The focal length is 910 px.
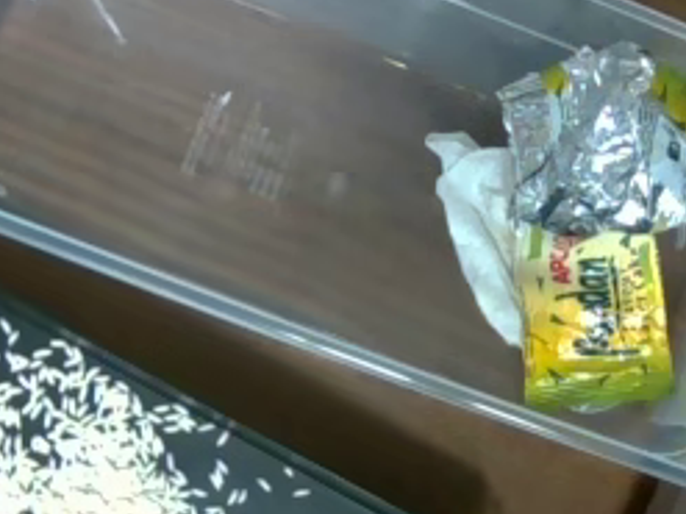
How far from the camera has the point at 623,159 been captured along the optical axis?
260mm

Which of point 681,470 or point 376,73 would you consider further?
point 376,73

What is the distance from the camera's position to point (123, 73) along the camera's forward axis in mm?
371

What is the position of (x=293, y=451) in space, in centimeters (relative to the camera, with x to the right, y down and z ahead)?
(-1.9, 7.6, 35.0)

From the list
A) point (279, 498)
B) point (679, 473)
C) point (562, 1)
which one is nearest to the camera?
point (679, 473)

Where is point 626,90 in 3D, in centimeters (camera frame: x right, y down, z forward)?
(8.3, -4.9, 26.2)

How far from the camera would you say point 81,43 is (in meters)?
0.373

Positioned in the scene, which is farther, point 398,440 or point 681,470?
point 398,440

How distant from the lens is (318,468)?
0.337 meters

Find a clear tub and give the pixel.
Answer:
(176, 95)

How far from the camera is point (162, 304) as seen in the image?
0.359 metres

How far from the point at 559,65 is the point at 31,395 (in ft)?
0.746

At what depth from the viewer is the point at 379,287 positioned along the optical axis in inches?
14.09

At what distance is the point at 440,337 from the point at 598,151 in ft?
0.381

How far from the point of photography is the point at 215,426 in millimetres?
348

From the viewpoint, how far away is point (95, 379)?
0.351m

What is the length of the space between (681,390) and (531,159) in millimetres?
107

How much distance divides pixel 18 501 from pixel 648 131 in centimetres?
26.1
